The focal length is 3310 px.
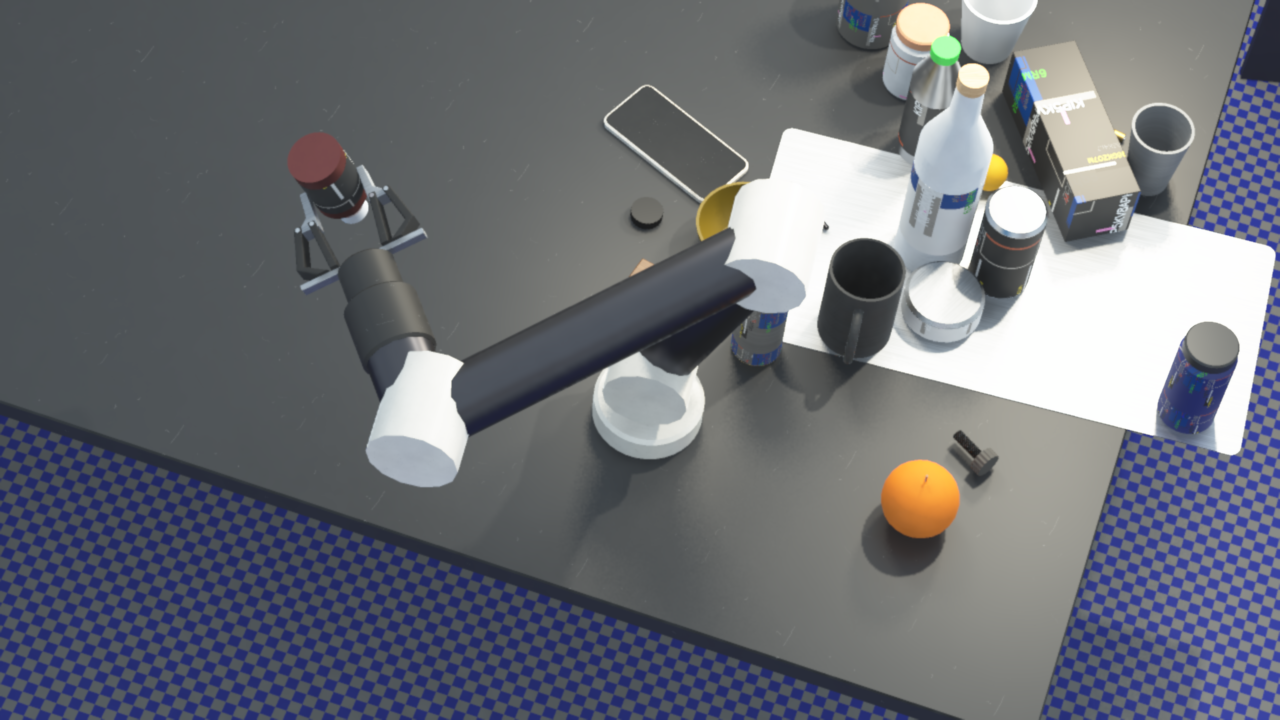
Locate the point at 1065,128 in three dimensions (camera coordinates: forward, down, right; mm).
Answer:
(3536, -248, 455)

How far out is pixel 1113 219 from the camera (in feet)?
11.589

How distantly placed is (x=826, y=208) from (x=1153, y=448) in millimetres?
829

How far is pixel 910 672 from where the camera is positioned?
10.679 feet

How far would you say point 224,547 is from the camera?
158.00 inches

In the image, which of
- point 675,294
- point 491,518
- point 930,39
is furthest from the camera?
point 930,39

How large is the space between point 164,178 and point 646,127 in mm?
520

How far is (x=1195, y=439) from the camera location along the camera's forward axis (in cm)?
342.3

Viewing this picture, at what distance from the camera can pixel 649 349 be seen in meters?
3.251

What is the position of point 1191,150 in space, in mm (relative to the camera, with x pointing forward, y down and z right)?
(3625, -230, 605)

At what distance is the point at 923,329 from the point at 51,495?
1187mm

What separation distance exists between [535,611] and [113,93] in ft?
2.811

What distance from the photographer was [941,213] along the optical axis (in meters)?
3.411

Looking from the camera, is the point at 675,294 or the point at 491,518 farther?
the point at 491,518

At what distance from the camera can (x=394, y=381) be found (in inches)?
119.26

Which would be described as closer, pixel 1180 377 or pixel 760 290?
pixel 760 290

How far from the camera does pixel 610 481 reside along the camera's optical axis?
10.980 ft
